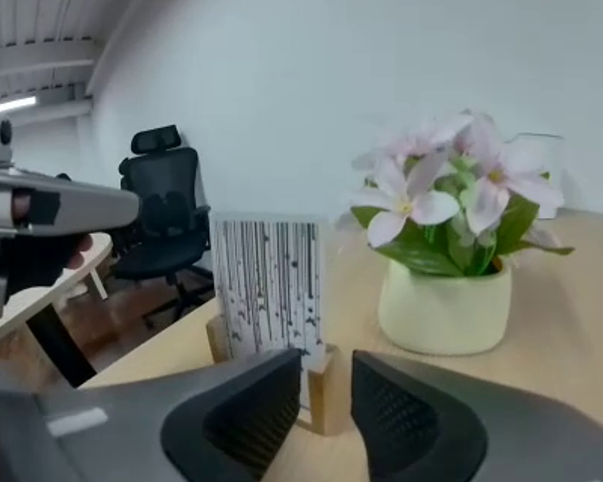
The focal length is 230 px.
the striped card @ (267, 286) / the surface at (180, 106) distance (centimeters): 170.7
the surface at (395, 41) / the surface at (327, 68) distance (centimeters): 27.0
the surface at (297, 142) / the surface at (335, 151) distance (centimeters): 18.5
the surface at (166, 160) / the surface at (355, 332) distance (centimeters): 157.8
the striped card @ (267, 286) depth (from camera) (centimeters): 11.0
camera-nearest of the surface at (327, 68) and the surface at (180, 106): surface at (327, 68)
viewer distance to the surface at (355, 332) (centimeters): 21.0
